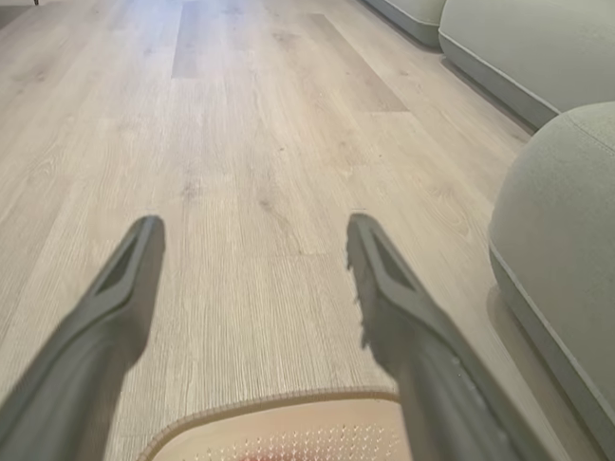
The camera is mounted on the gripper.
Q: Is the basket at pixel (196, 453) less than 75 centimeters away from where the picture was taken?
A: yep
